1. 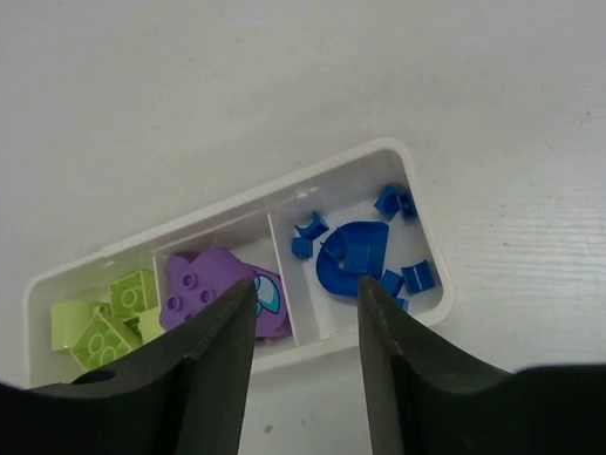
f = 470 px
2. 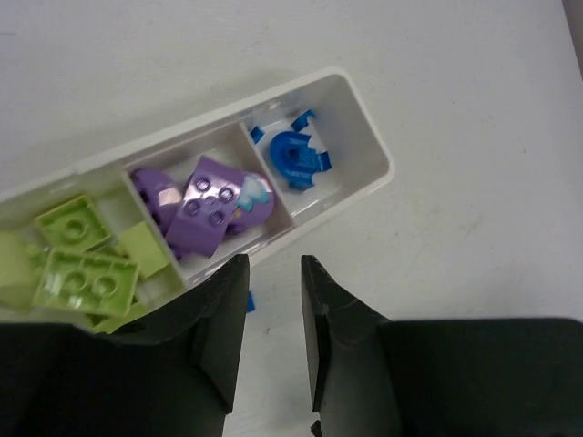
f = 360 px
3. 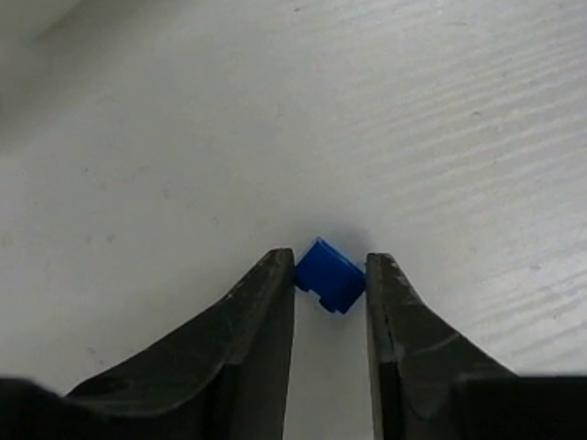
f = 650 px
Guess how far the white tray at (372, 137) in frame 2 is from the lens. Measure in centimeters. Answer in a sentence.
The white tray at (372, 137) in frame 2 lies at roughly 27.8 centimeters from the camera.

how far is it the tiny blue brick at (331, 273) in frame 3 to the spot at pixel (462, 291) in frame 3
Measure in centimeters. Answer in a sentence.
Taking depth into account, the tiny blue brick at (331, 273) in frame 3 and the spot at pixel (462, 291) in frame 3 are 3.3 centimeters apart.

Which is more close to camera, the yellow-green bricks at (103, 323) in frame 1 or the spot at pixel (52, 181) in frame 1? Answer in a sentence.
Of the yellow-green bricks at (103, 323) in frame 1 and the spot at pixel (52, 181) in frame 1, the lower depth value goes to the yellow-green bricks at (103, 323) in frame 1.

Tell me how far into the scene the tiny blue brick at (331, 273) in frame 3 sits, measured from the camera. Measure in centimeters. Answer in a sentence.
The tiny blue brick at (331, 273) in frame 3 appears at a camera distance of 15.0 centimeters.

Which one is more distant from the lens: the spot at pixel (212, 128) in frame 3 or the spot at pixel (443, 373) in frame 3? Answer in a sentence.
Between the spot at pixel (212, 128) in frame 3 and the spot at pixel (443, 373) in frame 3, the one lying at greater depth is the spot at pixel (212, 128) in frame 3.

